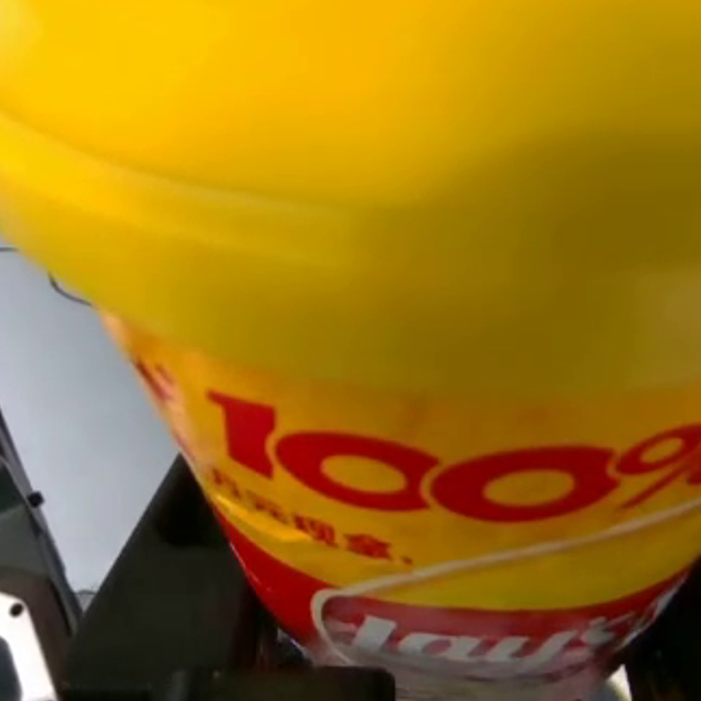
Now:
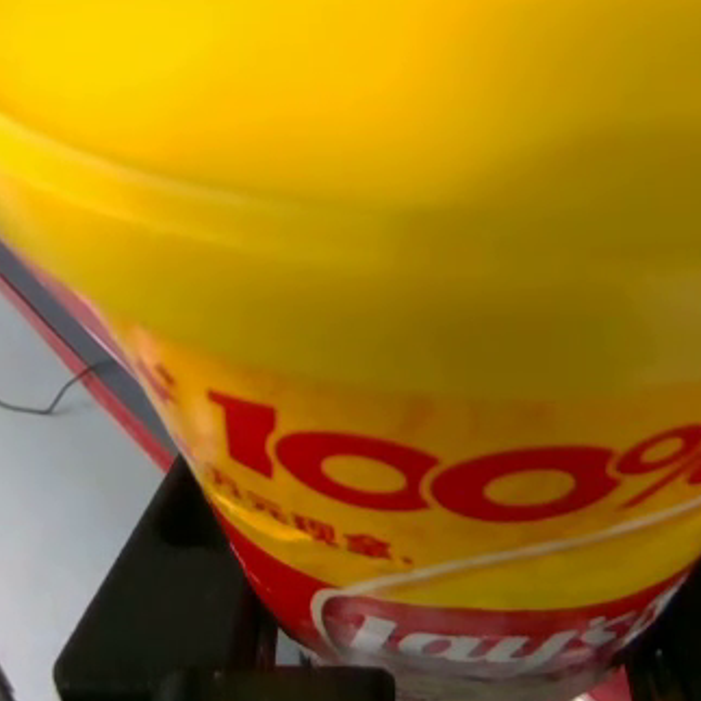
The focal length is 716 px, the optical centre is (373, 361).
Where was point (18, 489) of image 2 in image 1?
[68, 377]
